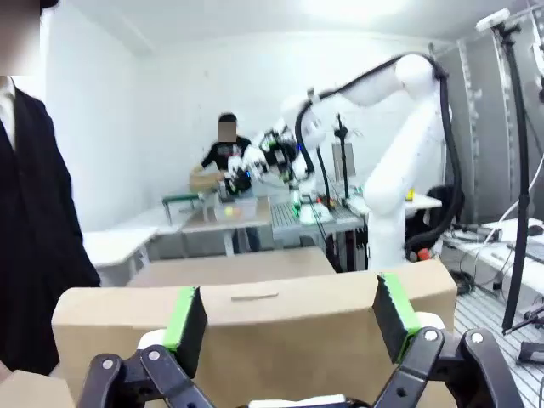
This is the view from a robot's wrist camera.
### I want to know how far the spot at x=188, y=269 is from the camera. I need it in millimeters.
893

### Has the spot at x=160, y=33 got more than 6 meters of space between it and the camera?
no

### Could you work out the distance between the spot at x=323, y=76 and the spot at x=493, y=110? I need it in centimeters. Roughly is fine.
174

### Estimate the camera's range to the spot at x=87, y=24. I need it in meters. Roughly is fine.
1.81

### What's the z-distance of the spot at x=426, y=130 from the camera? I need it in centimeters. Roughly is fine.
69

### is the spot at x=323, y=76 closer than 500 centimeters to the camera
yes

